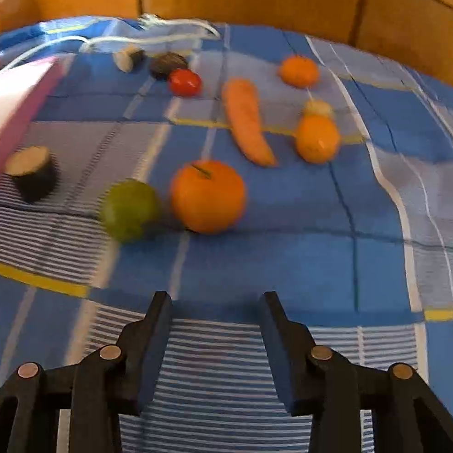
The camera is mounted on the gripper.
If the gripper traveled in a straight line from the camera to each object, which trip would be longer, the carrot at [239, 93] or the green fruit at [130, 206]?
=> the carrot
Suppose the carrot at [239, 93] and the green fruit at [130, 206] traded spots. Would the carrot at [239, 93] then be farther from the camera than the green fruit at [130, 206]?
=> no
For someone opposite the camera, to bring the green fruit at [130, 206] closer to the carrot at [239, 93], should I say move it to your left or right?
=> left
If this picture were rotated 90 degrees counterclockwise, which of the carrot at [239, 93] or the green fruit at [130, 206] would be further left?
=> the carrot
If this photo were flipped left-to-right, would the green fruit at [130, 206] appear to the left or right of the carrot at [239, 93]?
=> right
